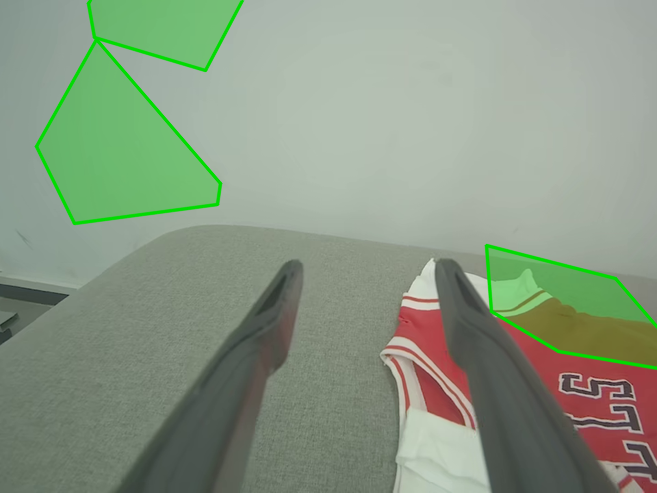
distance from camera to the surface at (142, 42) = 58.1 centimetres
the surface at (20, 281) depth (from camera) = 83.3 centimetres
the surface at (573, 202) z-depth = 58.3 centimetres
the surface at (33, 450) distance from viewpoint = 21.8 centimetres
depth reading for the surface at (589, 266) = 62.7 centimetres
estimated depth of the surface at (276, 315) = 8.6 centimetres
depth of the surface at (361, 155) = 60.6 centimetres
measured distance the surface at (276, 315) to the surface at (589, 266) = 77.1 centimetres
